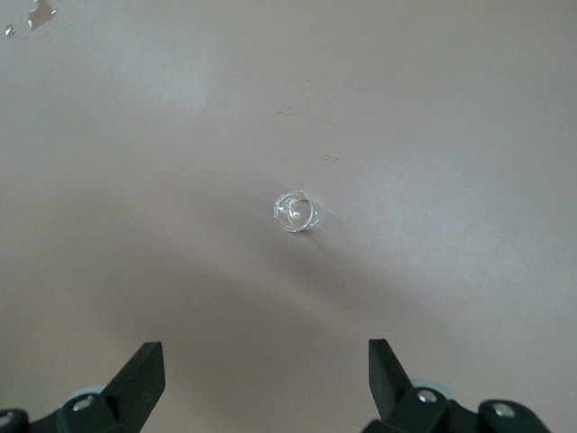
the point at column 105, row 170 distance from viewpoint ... 566 millimeters
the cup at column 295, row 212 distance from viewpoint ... 478 millimeters
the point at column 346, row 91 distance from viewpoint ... 468 millimeters
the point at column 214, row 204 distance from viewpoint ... 511 millimeters
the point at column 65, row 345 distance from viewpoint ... 571 millimeters
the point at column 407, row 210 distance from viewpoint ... 440 millimeters
